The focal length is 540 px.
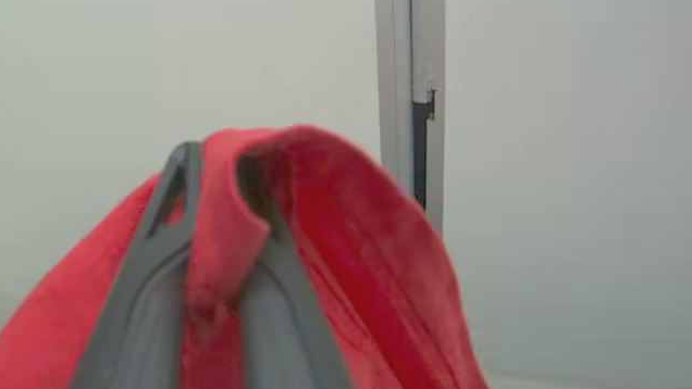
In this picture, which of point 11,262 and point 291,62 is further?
point 11,262

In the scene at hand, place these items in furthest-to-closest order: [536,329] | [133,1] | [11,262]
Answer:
[11,262] → [536,329] → [133,1]

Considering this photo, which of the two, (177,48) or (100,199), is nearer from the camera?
(177,48)

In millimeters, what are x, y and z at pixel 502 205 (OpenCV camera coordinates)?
(166, 9, 643)

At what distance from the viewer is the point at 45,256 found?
0.819 metres

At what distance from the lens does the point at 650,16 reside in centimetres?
54.5

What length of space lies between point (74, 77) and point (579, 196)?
64.4cm

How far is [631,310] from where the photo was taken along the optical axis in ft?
2.161

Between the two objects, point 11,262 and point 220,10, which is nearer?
point 220,10

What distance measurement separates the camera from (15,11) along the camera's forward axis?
663mm

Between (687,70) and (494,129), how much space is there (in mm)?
174

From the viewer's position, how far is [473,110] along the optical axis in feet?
1.992

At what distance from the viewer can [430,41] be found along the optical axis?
0.588 m

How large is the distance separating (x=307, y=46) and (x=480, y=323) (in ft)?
1.276

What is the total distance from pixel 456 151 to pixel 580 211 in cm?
13.7

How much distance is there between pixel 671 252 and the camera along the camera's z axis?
2.055 feet

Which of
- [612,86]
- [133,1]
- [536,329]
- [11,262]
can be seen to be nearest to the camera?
[612,86]

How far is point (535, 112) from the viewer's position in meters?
0.596

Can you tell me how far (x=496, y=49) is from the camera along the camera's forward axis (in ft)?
1.897

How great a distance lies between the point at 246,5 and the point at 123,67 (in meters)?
0.201

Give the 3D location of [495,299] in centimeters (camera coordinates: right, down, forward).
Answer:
(16.7, 11.8, 68.9)

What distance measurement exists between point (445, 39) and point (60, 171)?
58.1 centimetres

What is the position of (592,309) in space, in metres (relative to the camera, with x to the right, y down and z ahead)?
(0.261, 0.121, 0.668)
